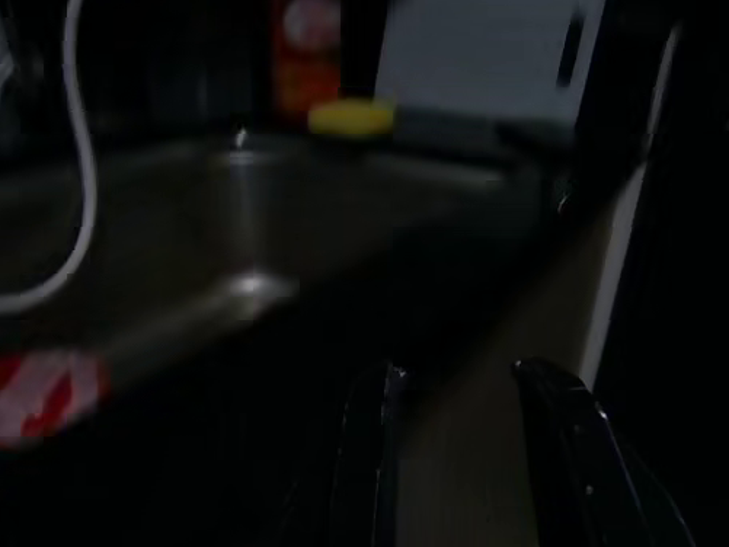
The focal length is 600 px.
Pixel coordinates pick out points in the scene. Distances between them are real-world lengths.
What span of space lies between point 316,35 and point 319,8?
0.106 feet

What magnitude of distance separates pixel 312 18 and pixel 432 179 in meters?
0.28

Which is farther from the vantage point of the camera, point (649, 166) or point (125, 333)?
point (649, 166)

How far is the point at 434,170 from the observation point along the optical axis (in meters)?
0.64

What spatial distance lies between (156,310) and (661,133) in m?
0.67

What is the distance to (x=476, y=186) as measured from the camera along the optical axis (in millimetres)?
618

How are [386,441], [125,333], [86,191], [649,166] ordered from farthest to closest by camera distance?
[649,166] → [125,333] → [86,191] → [386,441]

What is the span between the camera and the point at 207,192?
0.71 metres

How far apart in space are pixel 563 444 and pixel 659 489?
1.2cm

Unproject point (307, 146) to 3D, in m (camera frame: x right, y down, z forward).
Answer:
(-0.066, -0.150, 0.710)

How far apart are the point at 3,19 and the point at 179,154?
0.643 feet

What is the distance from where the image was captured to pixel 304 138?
0.71 metres

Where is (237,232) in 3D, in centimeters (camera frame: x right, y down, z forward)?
(-15.5, -5.0, 73.9)

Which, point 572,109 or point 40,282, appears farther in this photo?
point 572,109

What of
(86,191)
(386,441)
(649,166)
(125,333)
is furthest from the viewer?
(649,166)

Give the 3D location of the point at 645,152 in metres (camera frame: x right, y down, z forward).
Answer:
(0.379, -0.164, 0.780)

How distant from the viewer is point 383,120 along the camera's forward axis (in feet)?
2.30

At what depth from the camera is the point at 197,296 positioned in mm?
718

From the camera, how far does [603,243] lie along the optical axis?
2.662 feet

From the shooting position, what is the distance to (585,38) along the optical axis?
0.77 meters

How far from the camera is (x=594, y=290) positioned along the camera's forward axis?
2.746 ft

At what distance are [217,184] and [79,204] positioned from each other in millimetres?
186

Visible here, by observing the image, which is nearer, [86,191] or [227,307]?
[86,191]
